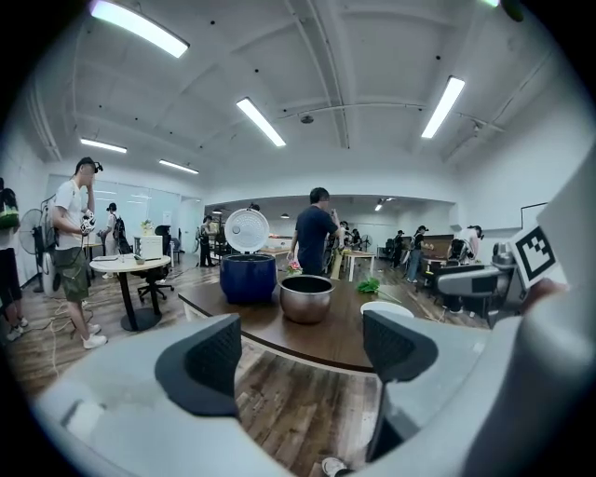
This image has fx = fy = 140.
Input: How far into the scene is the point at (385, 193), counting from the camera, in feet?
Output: Around 9.1 ft
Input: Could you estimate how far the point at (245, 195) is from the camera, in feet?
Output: Around 13.5 ft
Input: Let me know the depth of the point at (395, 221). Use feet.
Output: Around 16.3 ft
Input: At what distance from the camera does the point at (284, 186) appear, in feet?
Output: Around 11.9 ft
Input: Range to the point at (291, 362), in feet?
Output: Around 3.2 ft
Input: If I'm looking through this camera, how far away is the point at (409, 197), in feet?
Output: Around 8.8 ft
